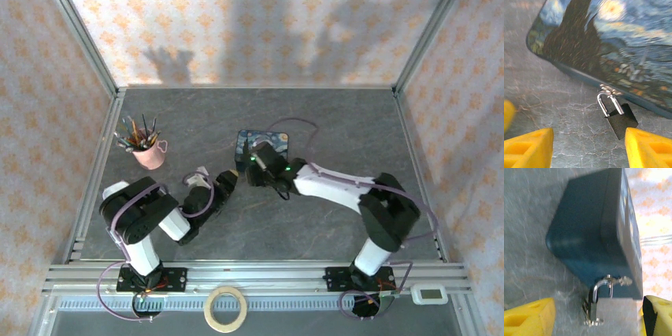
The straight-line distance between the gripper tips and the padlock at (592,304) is 10.4 cm.
